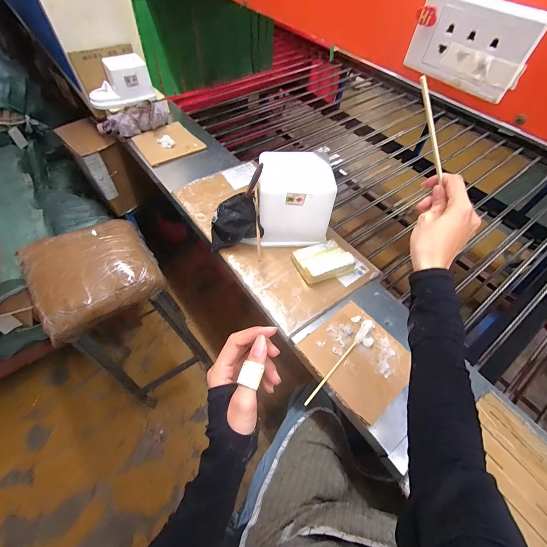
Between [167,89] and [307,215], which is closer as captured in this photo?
[307,215]

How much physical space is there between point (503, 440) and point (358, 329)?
282 millimetres

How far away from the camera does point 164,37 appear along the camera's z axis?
3.084 feet

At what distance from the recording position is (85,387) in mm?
1136

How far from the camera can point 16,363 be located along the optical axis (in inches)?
42.25

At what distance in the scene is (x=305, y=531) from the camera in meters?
0.402

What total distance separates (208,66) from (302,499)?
4.488 ft

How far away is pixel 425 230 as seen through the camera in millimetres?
345

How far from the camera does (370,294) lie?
608 mm

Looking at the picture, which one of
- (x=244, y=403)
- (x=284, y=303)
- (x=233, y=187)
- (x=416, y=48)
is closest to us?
(x=244, y=403)

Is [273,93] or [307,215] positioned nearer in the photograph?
[307,215]

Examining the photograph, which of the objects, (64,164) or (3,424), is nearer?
(3,424)

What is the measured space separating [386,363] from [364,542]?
256 mm

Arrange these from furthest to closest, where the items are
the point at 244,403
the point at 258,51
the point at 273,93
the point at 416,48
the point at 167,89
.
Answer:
the point at 273,93 → the point at 258,51 → the point at 167,89 → the point at 416,48 → the point at 244,403

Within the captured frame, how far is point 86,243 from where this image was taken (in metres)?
0.701

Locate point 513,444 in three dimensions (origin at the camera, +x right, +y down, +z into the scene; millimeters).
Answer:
(390, 279, 453)

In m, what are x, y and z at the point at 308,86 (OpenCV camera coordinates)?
(0.164, -0.877, 1.323)

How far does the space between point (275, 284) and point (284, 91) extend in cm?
111.0

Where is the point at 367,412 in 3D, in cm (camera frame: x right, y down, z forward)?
(15.5, 23.0, 46.0)

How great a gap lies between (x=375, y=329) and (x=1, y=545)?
1384mm

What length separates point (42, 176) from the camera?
1.265 m

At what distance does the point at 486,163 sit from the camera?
3.371ft

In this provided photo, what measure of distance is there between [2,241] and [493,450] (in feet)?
4.298
